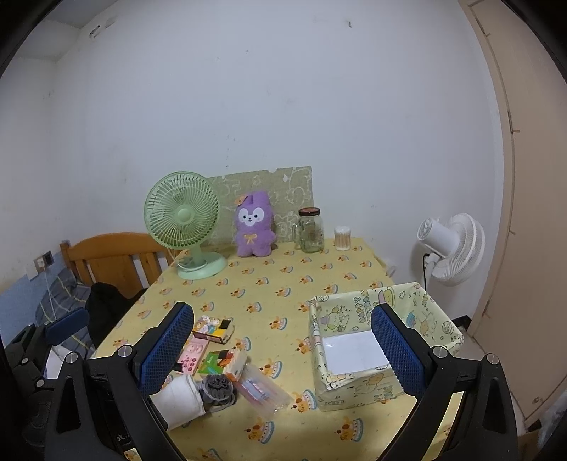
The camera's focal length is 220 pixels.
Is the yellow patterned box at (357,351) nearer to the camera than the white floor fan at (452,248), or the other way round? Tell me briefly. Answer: The yellow patterned box sits closer.
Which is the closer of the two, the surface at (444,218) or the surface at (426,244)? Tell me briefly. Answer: Looks like the surface at (426,244).
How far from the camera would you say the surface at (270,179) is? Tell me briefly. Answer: Somewhere near 30.2in.
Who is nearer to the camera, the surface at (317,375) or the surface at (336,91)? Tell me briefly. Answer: That's the surface at (317,375).
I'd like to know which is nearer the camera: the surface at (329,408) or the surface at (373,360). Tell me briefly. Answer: It looks like the surface at (329,408) is nearer.
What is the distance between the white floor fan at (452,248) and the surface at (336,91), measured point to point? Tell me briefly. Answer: approx 27.9in
